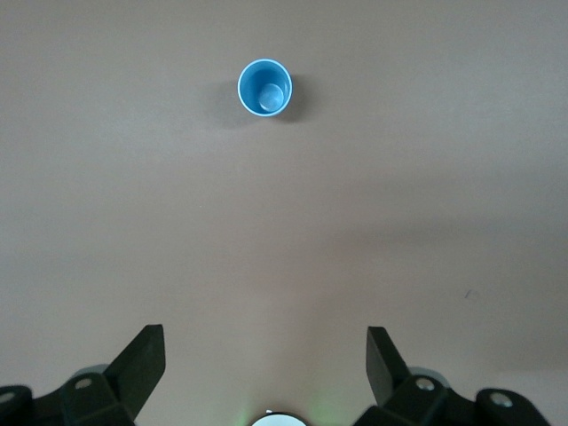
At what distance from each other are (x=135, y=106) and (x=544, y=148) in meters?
0.725

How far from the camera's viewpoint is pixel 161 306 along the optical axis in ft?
2.198

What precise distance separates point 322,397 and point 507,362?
37.9 centimetres

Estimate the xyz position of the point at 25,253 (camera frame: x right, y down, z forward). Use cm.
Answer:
(-50.0, 7.0, 65.1)

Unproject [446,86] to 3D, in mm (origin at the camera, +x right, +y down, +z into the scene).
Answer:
(274, -223, 585)

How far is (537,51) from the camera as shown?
1.882 feet

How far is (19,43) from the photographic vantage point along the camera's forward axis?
22.77 inches

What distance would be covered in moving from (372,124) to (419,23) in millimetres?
178

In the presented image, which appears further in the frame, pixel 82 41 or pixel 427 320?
pixel 427 320

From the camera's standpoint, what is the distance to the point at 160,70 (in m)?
0.584

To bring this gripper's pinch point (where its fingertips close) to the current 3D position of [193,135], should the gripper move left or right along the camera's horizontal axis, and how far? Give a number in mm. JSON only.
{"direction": "left", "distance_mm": 153}

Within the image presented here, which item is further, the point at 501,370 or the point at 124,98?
the point at 501,370

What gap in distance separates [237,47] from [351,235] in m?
0.383

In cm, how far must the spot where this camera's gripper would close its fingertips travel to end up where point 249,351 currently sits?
56.6

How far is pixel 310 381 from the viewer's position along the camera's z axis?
2.292 ft

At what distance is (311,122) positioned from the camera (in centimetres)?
59.9

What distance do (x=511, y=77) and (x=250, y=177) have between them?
48.0 cm

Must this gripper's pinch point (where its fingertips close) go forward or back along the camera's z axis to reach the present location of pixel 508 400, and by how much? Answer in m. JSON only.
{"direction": "back", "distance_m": 0.069}

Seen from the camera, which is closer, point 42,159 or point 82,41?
point 82,41

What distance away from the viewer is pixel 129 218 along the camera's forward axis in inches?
25.04

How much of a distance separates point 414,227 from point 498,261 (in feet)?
0.577

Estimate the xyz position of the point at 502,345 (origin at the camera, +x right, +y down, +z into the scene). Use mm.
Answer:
(430, 257, 679)

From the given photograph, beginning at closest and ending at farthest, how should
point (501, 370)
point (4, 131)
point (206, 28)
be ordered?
point (206, 28) < point (4, 131) < point (501, 370)

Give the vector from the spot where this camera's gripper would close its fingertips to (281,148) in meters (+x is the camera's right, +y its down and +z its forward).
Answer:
(0.001, -0.183, 0.444)

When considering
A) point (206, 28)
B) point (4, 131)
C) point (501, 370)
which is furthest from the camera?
point (501, 370)

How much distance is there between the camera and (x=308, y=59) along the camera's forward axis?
1.896 ft

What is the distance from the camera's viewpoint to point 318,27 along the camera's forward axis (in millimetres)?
568
